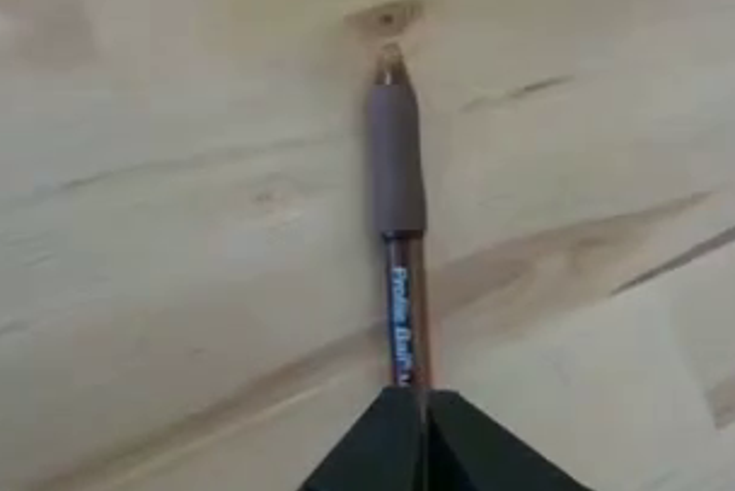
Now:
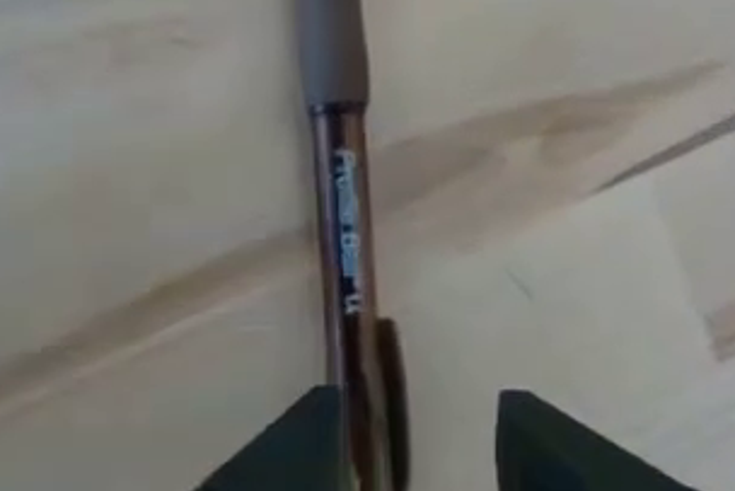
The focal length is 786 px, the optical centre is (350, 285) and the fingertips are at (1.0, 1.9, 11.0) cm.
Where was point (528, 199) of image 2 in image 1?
[560, 299]
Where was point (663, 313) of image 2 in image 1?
[671, 389]
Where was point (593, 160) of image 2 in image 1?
[612, 269]
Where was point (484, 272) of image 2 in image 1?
[526, 356]
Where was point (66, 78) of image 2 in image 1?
[208, 217]
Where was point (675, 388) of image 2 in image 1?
[683, 450]
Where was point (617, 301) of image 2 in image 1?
[634, 379]
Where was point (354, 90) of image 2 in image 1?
[414, 222]
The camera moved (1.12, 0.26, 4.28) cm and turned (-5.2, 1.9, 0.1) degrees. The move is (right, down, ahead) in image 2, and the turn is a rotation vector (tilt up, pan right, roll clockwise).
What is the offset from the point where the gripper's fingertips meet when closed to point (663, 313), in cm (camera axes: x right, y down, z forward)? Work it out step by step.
In image 1: (671, 389)
Lens distortion: small
Without the rotation = (671, 389) rotated by (5.2, -1.9, -0.1) degrees = (639, 316)
Shift in x = 639 − 663 = -24 px
Pixels from centre = 639 − 350 = 289 px
Depth = (focal length × move right − pixels from centre × move ahead) ÷ shift = (786 × 1.12 − 289 × 4.28) ÷ (-24) = (880.32 − 1236.92) ÷ (-24) = -356.6 ÷ (-24) = 14.9 cm
Right of the camera = (x − centre x) × depth ÷ focal length = (663 − 350) × 14.9 ÷ 786 = 5.9 cm
Down from the camera = (y − centre y) × depth ÷ focal length = (313 − 285) × 14.9 ÷ 786 = 0.5 cm
From the fingertips = (right, down, depth) − fingertips = (5.9, 0.5, 14.9) − (1.0, 1.9, 11.0) = (4.9, -1.4, 3.9) cm
Between the fingers? no
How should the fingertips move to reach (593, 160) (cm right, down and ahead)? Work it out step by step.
In image 1: (612, 269)
Lens distortion: small
Without the rotation = (612, 269) rotated by (5.2, -1.9, -0.1) degrees = (585, 197)
Shift in y = 197 − 160 = 37 px
Pixels from centre = 197 − 285 = -88 px
Depth = (focal length × move down − pixels from centre × move ahead) ÷ shift = (786 × 0.26 − (-88) × 4.28) ÷ 37 = (204.36 − (-376.64)) ÷ 37 = 581 ÷ 37 = 15.7 cm
Right of the camera = (x − centre x) × depth ÷ focal length = (593 − 350) × 15.7 ÷ 786 = 4.9 cm
Down from the camera = (y − centre y) × depth ÷ focal length = (160 − 285) × 15.7 ÷ 786 = -2.5 cm
From the fingertips = (right, down, depth) − fingertips = (4.9, -2.5, 15.7) − (1.0, 1.9, 11.0) = (3.9, -4.4, 4.7) cm
Between the fingers? no
